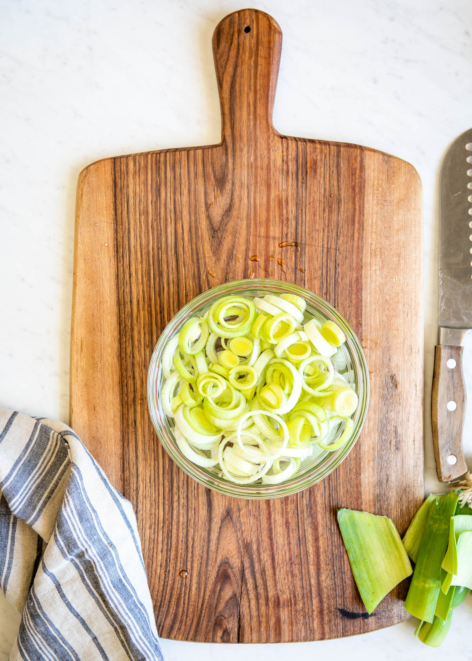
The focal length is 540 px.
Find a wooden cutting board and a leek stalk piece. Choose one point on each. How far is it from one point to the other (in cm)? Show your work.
Wooden cutting board: pixel (204, 250), depth ≈ 47.1 cm
Leek stalk piece: pixel (431, 558), depth ≈ 45.8 cm
Gap in the image plane ≈ 32.8 cm
Depth gap = 47.1 - 45.8 = 1.3 cm
Distance = √(gap in the image plane² + depth gap²) = √(32.8² + 1.3²) = 32.8 cm
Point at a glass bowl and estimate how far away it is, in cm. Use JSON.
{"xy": [342, 358], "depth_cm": 42.5}
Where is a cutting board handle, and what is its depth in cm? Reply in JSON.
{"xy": [247, 74], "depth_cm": 47.2}
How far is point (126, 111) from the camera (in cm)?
50.0
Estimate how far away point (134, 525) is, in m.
0.46
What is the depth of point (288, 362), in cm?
39.2
